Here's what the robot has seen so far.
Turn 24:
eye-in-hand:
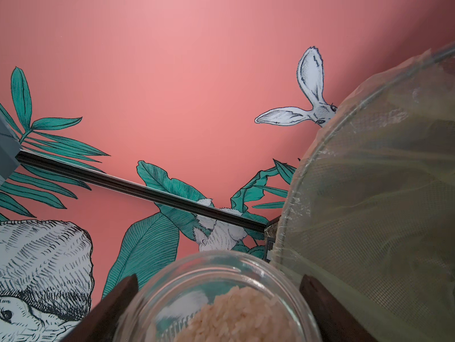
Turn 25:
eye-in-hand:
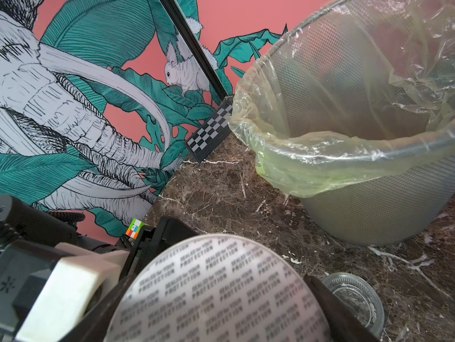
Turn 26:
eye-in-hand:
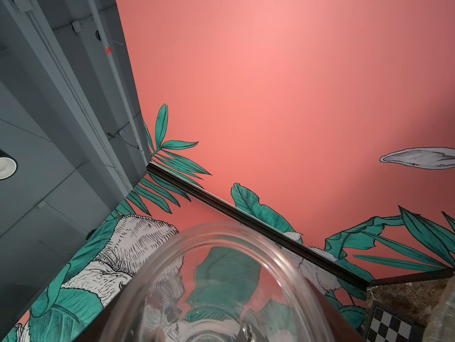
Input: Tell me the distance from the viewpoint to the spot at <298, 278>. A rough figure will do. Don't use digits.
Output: Nine centimetres
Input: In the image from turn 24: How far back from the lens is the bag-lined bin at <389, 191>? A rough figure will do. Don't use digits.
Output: Twenty-two centimetres
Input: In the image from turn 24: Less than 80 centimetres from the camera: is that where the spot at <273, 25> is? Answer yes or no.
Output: Yes
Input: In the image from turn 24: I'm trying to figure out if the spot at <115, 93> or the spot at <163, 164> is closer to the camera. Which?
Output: The spot at <115, 93>
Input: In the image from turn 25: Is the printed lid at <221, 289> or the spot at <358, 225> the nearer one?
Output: The printed lid at <221, 289>
